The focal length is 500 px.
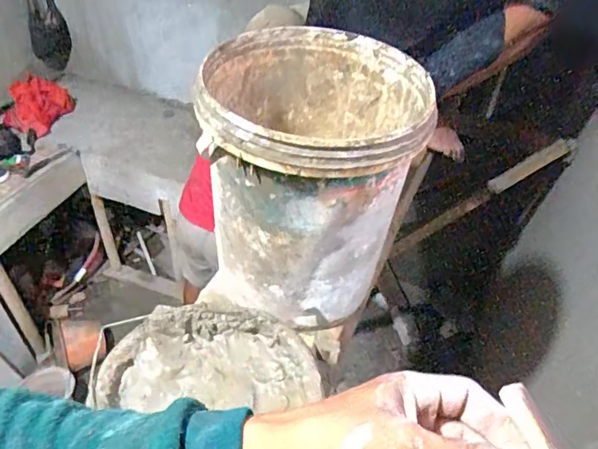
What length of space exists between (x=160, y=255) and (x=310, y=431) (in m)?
2.527

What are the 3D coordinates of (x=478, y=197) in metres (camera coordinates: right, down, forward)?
(0.545, -0.081, 1.530)

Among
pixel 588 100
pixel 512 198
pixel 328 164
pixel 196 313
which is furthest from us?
pixel 512 198

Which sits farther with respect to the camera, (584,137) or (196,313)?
(584,137)

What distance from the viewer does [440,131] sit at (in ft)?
4.074

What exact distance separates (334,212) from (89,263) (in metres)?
2.328

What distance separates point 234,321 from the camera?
2.060ft

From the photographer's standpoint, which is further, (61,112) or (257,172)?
(61,112)

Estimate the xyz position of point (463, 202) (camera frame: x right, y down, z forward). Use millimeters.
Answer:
(502, -67, 1539)

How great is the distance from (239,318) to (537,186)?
1.171 metres

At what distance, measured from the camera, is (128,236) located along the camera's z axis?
2611 mm

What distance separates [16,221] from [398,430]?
7.411 ft

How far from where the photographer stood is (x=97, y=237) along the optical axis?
8.615ft

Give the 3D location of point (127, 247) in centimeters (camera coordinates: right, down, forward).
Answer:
(-90.8, 12.0, 266.7)

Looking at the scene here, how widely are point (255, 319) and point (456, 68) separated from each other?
0.724 metres

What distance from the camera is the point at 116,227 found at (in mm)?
2579

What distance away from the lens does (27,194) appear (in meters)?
2.066

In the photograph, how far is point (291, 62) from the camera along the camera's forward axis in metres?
0.768

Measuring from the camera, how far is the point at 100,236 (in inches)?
103.06

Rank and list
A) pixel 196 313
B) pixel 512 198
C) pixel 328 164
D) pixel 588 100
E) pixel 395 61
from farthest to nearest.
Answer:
pixel 512 198 > pixel 588 100 > pixel 395 61 > pixel 196 313 > pixel 328 164

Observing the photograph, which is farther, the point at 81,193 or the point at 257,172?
the point at 81,193

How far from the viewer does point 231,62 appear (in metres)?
0.716

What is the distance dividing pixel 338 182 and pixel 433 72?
22.75 inches
